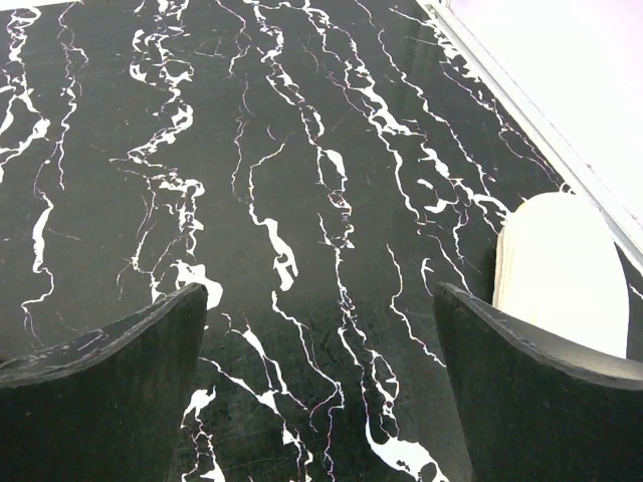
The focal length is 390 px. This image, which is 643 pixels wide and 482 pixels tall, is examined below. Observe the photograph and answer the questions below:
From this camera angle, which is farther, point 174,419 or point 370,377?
point 370,377

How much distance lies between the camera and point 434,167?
0.922 ft

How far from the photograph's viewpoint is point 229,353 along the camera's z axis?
210 millimetres

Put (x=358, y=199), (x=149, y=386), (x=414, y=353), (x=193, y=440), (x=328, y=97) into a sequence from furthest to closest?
(x=328, y=97), (x=358, y=199), (x=414, y=353), (x=193, y=440), (x=149, y=386)

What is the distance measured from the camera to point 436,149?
291mm

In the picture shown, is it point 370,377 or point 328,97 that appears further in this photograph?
point 328,97

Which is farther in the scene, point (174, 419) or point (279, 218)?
point (279, 218)

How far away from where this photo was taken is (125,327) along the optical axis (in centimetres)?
10.3

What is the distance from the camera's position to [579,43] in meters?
0.293

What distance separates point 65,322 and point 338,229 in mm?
165

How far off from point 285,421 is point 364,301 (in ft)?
0.251

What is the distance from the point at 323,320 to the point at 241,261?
62mm

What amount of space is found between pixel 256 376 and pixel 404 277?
3.98 inches

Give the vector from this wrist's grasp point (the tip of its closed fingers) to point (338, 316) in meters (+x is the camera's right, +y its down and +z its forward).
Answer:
(0.009, 0.021, 0.073)

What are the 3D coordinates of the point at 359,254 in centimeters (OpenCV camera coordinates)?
(2.1, 0.6, 24.3)

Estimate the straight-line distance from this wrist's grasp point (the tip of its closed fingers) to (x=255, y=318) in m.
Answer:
0.083

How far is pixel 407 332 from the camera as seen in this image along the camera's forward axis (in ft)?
0.714

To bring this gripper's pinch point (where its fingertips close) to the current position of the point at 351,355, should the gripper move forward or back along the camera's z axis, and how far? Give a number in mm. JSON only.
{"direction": "forward", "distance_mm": 61}

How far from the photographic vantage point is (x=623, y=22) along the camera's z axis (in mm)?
260

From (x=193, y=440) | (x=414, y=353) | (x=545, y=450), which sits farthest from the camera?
(x=414, y=353)

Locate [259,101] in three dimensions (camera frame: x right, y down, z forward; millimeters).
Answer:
(-53, -115, 315)

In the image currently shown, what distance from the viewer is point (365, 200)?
26.5 cm

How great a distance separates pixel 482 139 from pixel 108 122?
28.7 centimetres

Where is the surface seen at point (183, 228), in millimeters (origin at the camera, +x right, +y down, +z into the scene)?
(-91, -11, 251)

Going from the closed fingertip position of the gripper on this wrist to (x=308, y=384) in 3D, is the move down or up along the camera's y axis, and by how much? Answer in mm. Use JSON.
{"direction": "down", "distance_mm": 52}

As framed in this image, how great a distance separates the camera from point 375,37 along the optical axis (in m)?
0.362

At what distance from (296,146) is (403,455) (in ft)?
0.689
